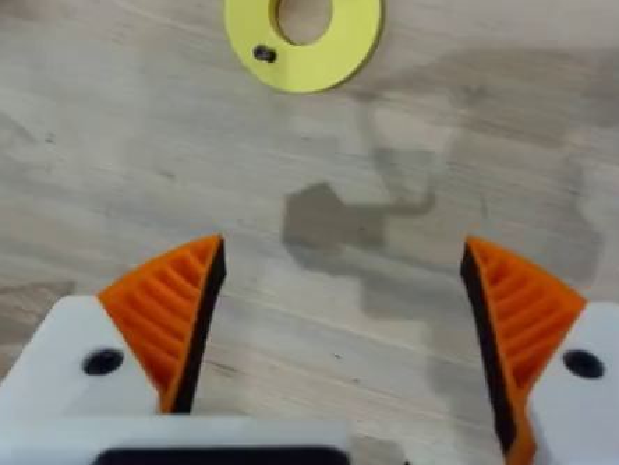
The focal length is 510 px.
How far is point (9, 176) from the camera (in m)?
0.356
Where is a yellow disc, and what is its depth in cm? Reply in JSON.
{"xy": [300, 69], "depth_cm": 29.5}
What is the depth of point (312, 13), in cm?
29.9
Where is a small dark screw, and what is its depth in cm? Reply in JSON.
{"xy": [262, 52], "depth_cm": 29.4}
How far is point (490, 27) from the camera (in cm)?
28.9
